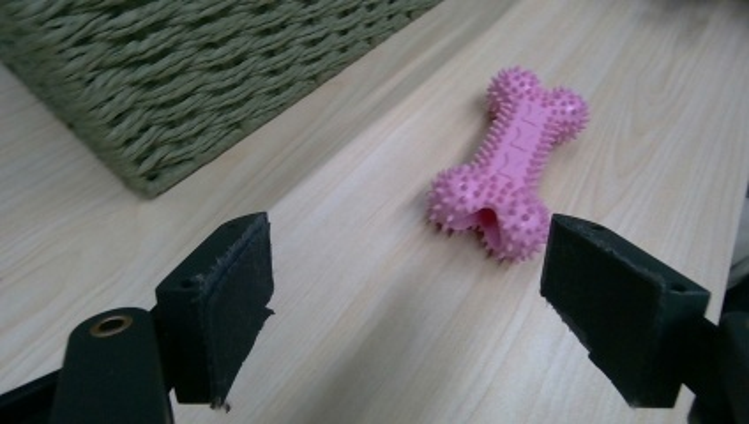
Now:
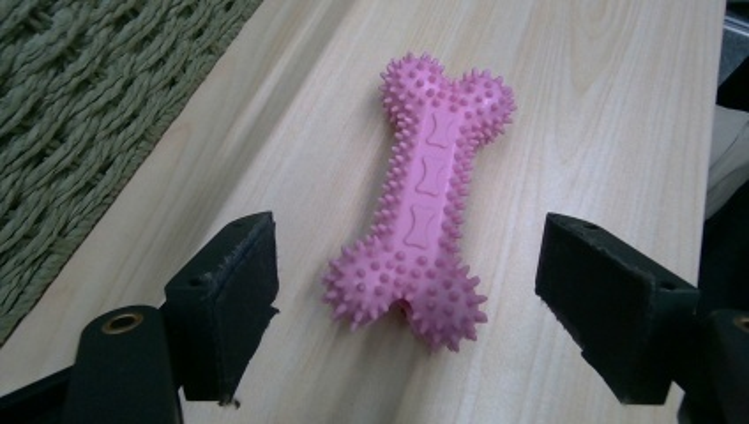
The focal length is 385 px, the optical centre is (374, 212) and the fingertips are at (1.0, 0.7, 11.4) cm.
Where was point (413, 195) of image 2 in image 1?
[508, 147]
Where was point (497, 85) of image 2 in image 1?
[578, 99]
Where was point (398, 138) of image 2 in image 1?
[499, 116]
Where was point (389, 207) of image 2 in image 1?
[489, 150]
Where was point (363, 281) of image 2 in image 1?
[466, 184]
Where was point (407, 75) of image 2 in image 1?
[513, 77]
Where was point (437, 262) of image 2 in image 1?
[520, 189]
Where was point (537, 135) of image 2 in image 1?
[600, 154]
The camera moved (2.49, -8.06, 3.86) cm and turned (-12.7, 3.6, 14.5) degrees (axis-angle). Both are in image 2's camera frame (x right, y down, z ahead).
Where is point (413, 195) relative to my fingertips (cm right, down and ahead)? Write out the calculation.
Match in image 1: (508, 147)
Lens distortion: small
Without the rotation = (508, 147) rotated by (12.7, -3.6, -14.5) degrees = (458, 26)
Parallax in y = 26 - 195 = -169 px
Pixels from centre = 26 - 212 = -186 px
Depth = (focal length · move down - pixels from centre · move ahead) / parallax = (385 · (-8.06) - (-186) · 3.86) / (-169) = (-3103.1 - (-717.96)) / (-169) = -2385.14 / (-169) = 14.1 cm
Right of the camera = (x - centre x) · depth / focal length = (413 - 374) · 14.1 / 385 = 1.4 cm
Down from the camera = (y - centre y) · depth / focal length = (195 - 212) · 14.1 / 385 = -0.6 cm
From the fingertips = (right, down, depth) - fingertips = (1.4, -0.6, 14.1) - (1.0, 0.7, 11.4) = (0.4, -1.3, 2.7) cm
Between the fingers? no
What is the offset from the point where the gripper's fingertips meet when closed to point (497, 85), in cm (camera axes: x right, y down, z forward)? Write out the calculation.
Match in image 1: (578, 99)
Lens distortion: small
Without the rotation = (578, 99) rotated by (12.7, -3.6, -14.5) degrees = (520, -47)
Parallax in y = -47 - 85 = -132 px
Pixels from centre = -47 - 212 = -259 px
Depth = (focal length · move down - pixels from centre · move ahead) / parallax = (385 · (-8.06) - (-259) · 3.86) / (-132) = (-3103.1 - (-999.74)) / (-132) = -2103.36 / (-132) = 15.9 cm
Right of the camera = (x - centre x) · depth / focal length = (497 - 374) · 15.9 / 385 = 5.1 cm
Down from the camera = (y - centre y) · depth / focal length = (85 - 212) · 15.9 / 385 = -5.2 cm
From the fingertips = (right, down, depth) - fingertips = (5.1, -5.2, 15.9) - (1.0, 0.7, 11.4) = (4.1, -5.9, 4.5) cm
Between the fingers? no
